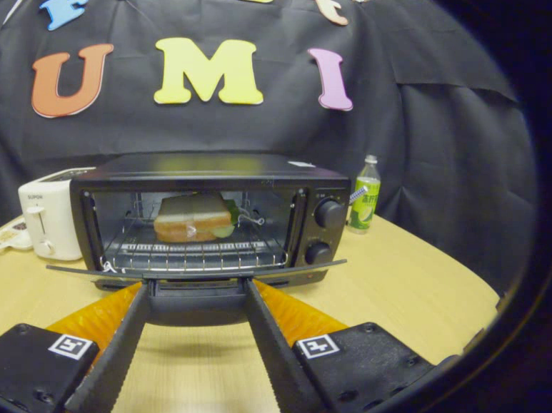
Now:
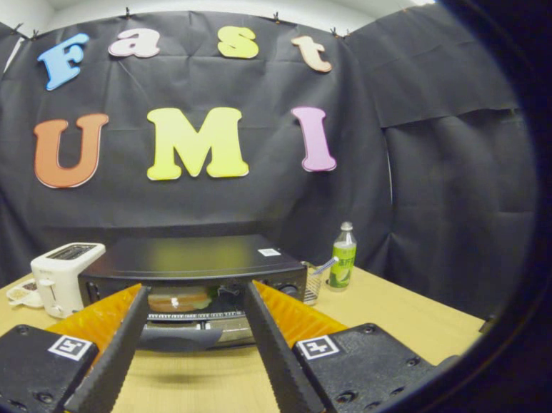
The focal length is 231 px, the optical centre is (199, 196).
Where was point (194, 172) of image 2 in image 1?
[205, 97]
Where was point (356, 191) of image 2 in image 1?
[371, 137]
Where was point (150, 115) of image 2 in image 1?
[158, 44]
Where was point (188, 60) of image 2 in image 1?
[201, 0]
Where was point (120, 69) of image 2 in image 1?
[127, 6]
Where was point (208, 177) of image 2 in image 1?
[220, 103]
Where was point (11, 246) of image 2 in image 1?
[3, 185]
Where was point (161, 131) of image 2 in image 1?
[170, 58]
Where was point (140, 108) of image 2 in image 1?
[148, 38]
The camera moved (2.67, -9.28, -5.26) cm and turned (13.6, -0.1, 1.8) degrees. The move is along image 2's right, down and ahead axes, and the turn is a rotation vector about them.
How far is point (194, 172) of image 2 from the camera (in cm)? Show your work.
Same point in image 1: (205, 97)
Lens distortion: too large to triangulate
Depth ≈ 76.3 cm
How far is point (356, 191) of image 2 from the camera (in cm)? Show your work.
Same point in image 1: (371, 137)
Lens distortion: too large to triangulate
Depth ≈ 80.0 cm
